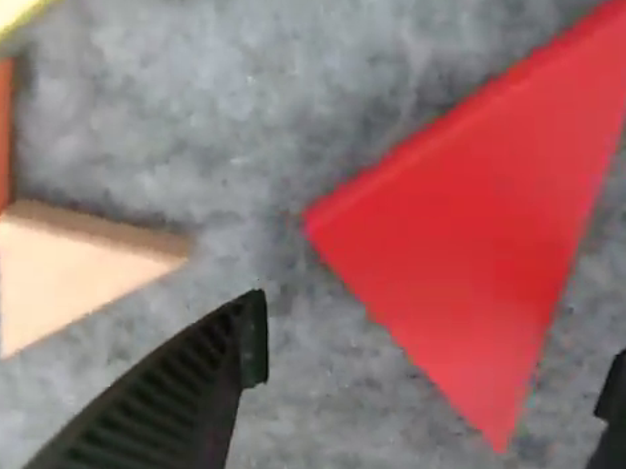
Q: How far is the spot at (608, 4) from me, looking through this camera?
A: 0.092 m
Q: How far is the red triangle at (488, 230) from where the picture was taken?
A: 0.102 m
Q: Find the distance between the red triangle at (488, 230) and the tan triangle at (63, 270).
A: 0.076 m
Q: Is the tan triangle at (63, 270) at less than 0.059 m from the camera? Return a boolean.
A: False
